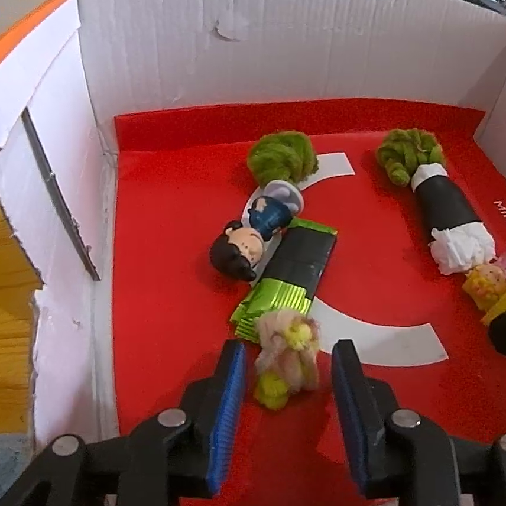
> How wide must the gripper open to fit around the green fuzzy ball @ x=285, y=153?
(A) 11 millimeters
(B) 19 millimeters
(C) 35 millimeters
(C)
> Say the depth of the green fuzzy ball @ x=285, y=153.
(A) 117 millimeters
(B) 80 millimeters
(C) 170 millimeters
(C)
